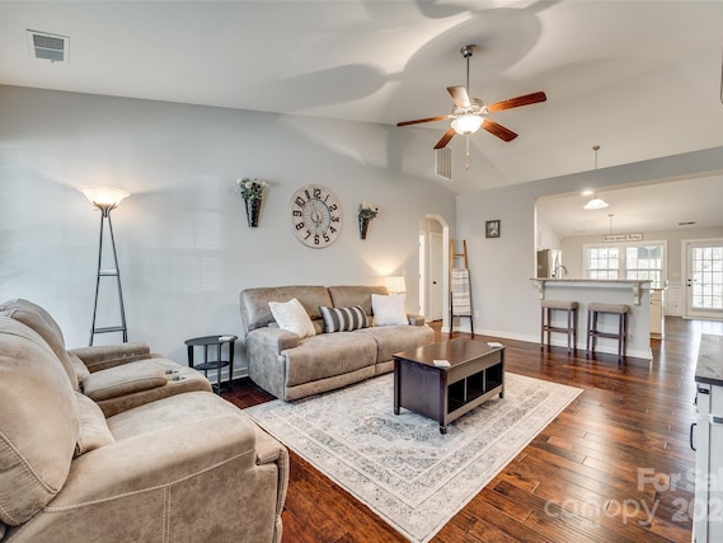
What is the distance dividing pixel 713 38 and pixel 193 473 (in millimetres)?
5033

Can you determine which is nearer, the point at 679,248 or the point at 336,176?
the point at 336,176

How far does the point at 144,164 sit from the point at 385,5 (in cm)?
258

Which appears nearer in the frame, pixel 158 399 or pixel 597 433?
pixel 158 399

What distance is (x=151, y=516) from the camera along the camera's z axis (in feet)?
3.46

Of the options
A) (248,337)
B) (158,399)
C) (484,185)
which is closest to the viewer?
(158,399)

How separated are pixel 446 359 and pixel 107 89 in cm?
371

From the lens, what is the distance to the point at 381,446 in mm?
2258

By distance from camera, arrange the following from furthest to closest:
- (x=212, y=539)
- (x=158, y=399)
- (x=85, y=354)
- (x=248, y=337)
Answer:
1. (x=248, y=337)
2. (x=85, y=354)
3. (x=158, y=399)
4. (x=212, y=539)

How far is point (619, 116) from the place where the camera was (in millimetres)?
4669

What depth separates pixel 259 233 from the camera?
3.96 m

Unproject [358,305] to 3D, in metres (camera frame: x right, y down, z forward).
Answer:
(-0.03, 0.45, 4.38)

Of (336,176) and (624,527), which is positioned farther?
(336,176)

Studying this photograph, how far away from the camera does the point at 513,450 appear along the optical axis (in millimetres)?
2211

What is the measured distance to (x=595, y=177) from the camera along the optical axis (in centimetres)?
466

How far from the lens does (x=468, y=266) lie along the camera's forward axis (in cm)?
625

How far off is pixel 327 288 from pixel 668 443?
134 inches

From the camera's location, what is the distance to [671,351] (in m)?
4.76

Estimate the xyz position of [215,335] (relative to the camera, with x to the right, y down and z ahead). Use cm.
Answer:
(-157, 68, 362)

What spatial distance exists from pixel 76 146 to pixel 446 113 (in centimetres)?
395

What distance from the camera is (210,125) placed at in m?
3.63

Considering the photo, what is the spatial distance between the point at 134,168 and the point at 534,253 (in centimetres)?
545

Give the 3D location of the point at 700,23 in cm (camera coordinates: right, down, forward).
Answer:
(284, -208, 282)
